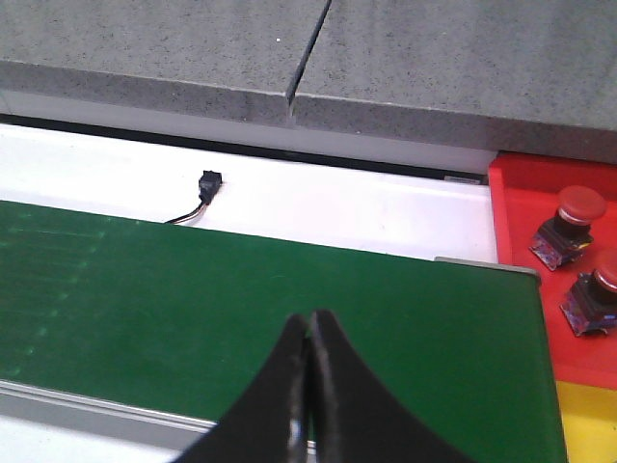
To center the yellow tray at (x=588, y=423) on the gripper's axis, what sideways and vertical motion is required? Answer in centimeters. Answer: Go 20.4cm to the right and 19.3cm down.
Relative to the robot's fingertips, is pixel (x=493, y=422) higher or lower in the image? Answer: In the image, pixel (x=493, y=422) appears lower than the robot's fingertips.
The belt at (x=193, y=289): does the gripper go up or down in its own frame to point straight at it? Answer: You'd move down.
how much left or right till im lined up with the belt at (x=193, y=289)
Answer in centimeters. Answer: Estimate: 8.8cm to the left.
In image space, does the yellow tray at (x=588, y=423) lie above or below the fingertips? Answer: In the camera image, the yellow tray at (x=588, y=423) is below the fingertips.
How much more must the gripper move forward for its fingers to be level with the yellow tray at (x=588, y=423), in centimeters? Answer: Still 18.1cm.
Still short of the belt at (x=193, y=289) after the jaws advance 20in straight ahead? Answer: no
